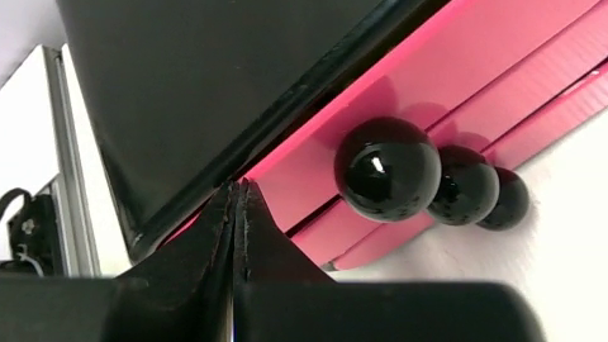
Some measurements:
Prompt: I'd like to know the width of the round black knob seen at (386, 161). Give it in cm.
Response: 3.0 centimetres.

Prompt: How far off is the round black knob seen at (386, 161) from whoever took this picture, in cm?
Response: 13.6 centimetres.

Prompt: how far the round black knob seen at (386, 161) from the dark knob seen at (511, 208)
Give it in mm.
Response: 126 millimetres.

